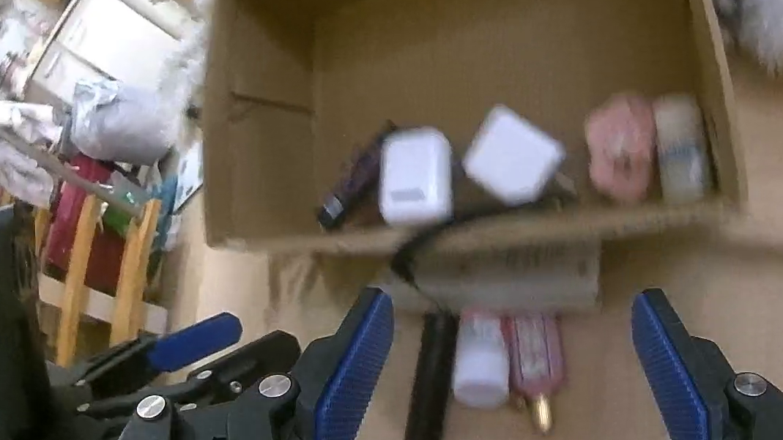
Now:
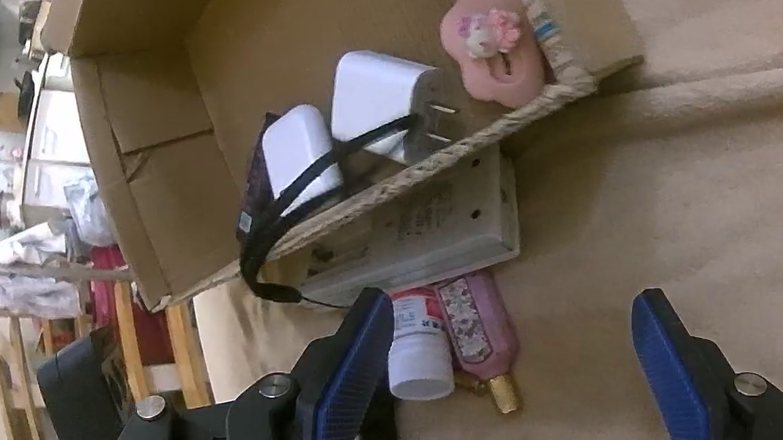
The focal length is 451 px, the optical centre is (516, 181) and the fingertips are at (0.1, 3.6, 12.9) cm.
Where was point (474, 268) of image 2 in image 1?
[552, 308]
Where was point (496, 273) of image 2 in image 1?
[563, 318]
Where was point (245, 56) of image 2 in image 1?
[381, 63]
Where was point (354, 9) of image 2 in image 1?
[510, 71]
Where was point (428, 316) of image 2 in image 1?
[500, 336]
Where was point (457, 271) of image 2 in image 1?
[540, 307]
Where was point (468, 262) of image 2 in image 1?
[550, 303]
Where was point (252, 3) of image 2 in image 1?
[407, 21]
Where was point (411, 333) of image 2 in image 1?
[486, 345]
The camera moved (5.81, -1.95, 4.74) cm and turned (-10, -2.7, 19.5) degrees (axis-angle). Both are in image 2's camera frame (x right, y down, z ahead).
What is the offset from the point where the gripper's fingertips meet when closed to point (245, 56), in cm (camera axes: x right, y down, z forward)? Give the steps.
Same point in image 1: (381, 63)
Lens distortion: too large to triangulate
Depth by eye ≈ 23.8 cm
Right of the camera ≈ -17.0 cm
Down from the camera ≈ -7.9 cm
Offset = (right, down, depth) − fingertips = (-17.0, -7.9, 23.8) − (0.1, 3.6, 12.9) = (-17.1, -11.5, 10.9) cm
Between the fingers? no
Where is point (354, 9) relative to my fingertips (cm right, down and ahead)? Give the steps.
Same point in image 1: (510, 71)
Lens distortion: too large to triangulate
Depth by eye ≈ 19.8 cm
Right of the camera ≈ -7.8 cm
Down from the camera ≈ -8.4 cm
Offset = (right, down, depth) − fingertips = (-7.8, -8.4, 19.8) − (0.1, 3.6, 12.9) = (-7.9, -12.0, 6.9) cm
Between the fingers? no
